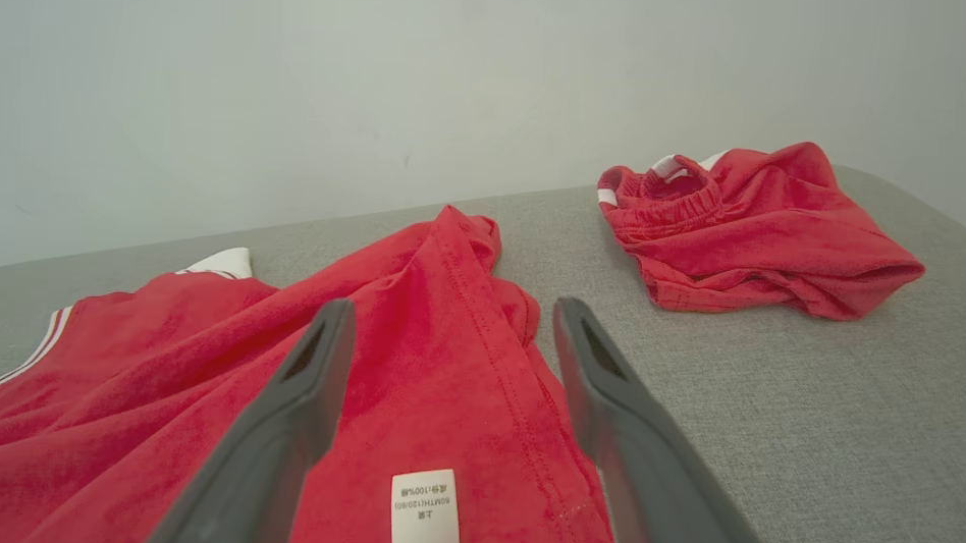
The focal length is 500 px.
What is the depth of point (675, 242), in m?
0.275
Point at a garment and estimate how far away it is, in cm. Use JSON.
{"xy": [745, 234], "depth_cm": 26.3}
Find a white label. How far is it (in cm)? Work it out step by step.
Location: (424, 499)
Edge pixels: (392, 519), (457, 514)
Size in pixels = √((457 - 392)² + (519 - 514)²) = 65 px
True size ≈ 2.4 cm
Distance from the camera = focal length × true size / size in pixels = 500 × 2.4 / 65 = 18.5 cm
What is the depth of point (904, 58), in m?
0.480
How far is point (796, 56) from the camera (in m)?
0.495
